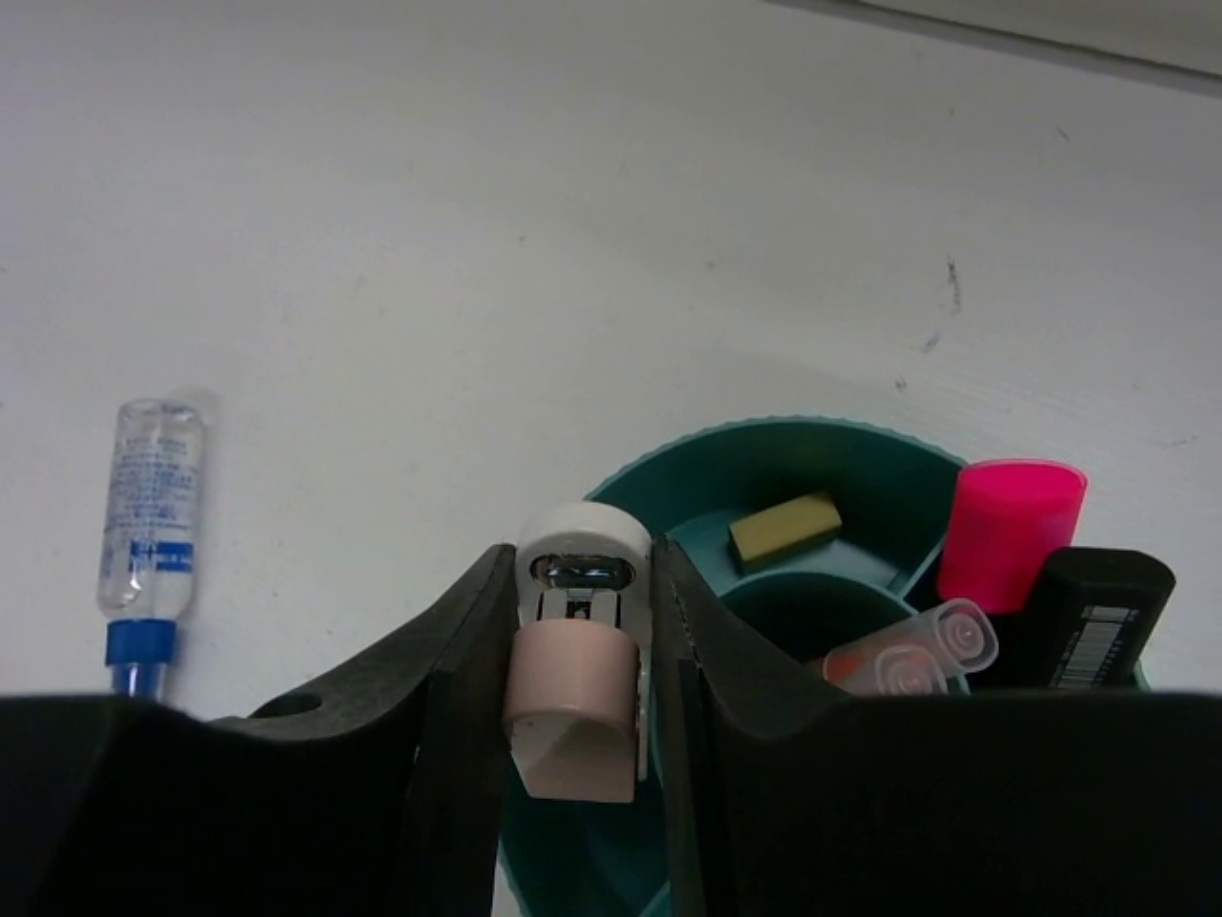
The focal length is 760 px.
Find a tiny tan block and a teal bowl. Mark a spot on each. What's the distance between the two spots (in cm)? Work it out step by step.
Tiny tan block: pixel (787, 526), depth ≈ 21.9 cm
Teal bowl: pixel (579, 858), depth ≈ 18.6 cm
Difference in the image plane ≈ 9.9 cm
Depth difference = 21.9 − 18.6 = 3.3 cm
Straight-line distance = √(difference in the image plane² + depth difference²) = √(9.9² + 3.3²) = 10.4 cm
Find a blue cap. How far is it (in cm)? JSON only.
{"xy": [146, 639], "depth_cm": 28.0}
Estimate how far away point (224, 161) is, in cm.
38.6
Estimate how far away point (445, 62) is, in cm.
38.4
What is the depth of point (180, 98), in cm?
40.7
